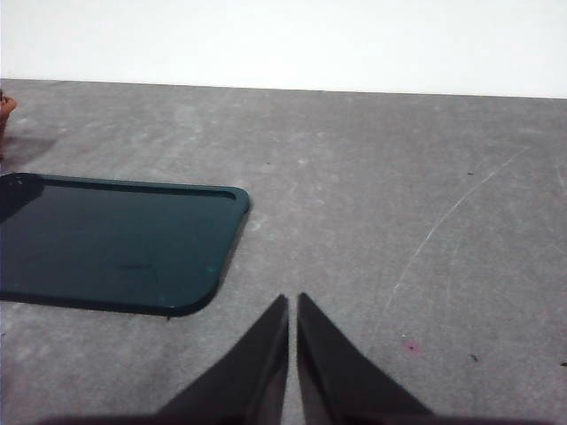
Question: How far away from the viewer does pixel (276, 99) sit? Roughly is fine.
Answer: The camera is 0.65 metres from pixel (276, 99).

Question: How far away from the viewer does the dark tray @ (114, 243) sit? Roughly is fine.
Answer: The camera is 0.33 metres from the dark tray @ (114, 243).

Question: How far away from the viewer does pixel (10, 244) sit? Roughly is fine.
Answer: The camera is 0.33 metres from pixel (10, 244).

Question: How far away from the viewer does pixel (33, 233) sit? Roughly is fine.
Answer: The camera is 0.34 metres from pixel (33, 233).

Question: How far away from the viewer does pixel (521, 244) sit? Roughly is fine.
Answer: The camera is 0.33 metres from pixel (521, 244).

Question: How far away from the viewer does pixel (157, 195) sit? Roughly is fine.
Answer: The camera is 0.39 metres from pixel (157, 195).

